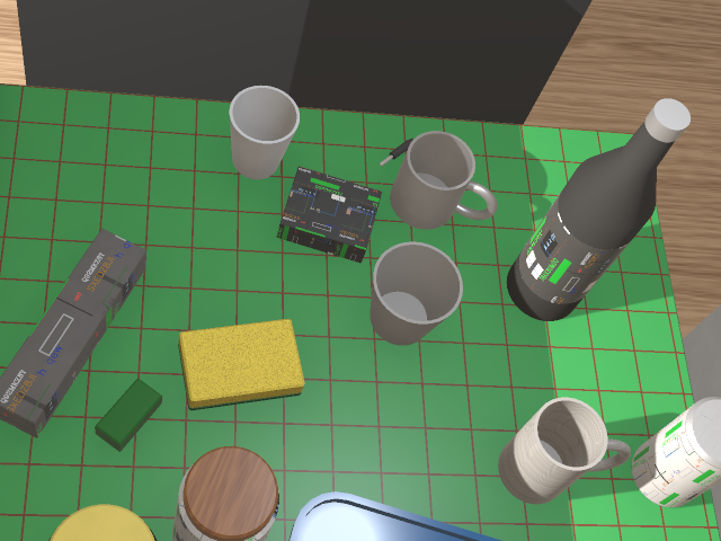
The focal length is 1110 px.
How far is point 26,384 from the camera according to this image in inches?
36.91

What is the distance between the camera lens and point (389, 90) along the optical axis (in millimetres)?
1598

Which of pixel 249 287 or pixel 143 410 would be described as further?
pixel 249 287

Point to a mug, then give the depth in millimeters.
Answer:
(439,169), 1150 millimeters

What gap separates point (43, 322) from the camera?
966mm

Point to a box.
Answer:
[67,334]

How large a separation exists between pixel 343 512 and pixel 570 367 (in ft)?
0.91

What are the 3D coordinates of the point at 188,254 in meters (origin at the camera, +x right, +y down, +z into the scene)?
(-0.167, -0.016, 1.070)

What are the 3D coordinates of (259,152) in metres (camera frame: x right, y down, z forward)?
(-0.097, -0.114, 1.067)

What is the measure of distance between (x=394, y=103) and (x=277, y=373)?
721mm

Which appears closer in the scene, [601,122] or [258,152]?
[258,152]

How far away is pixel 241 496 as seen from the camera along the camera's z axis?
83.2 centimetres

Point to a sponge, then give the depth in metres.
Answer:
(240, 364), 0.999 metres

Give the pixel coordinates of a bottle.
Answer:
[594,219]

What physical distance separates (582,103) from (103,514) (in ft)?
5.32

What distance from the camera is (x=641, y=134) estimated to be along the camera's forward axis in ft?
2.92

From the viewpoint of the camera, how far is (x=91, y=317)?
978 millimetres

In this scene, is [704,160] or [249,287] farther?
[704,160]

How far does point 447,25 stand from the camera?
1477mm

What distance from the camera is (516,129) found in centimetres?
121.9

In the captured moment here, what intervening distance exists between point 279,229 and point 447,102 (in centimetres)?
62.1
